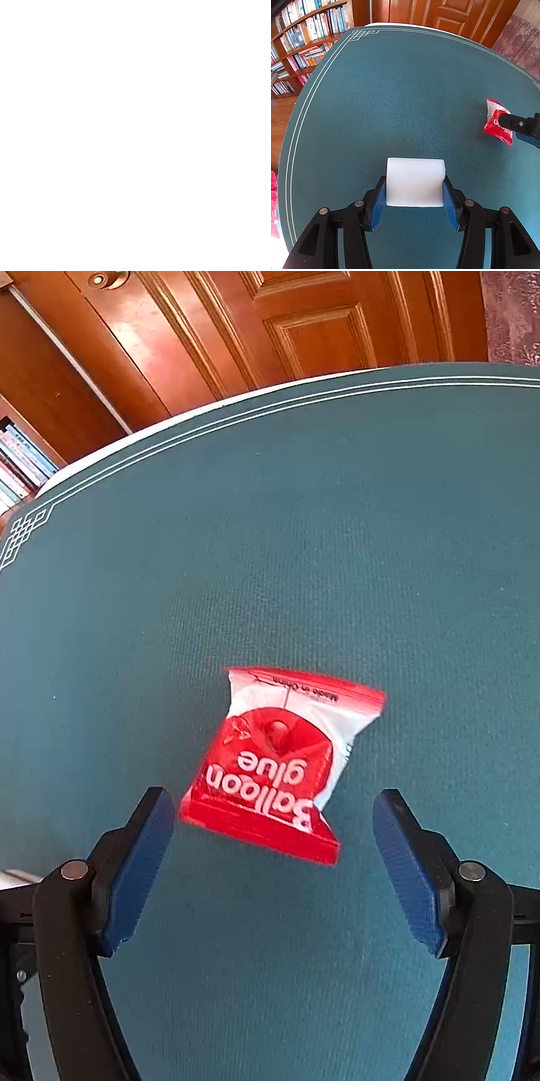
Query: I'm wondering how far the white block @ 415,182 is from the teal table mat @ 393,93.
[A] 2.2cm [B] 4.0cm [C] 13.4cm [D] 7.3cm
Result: [C]
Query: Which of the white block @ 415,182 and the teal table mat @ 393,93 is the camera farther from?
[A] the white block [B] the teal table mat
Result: [B]
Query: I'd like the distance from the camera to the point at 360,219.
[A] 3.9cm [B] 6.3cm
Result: [B]
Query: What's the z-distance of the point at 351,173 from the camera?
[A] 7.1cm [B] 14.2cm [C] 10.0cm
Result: [B]
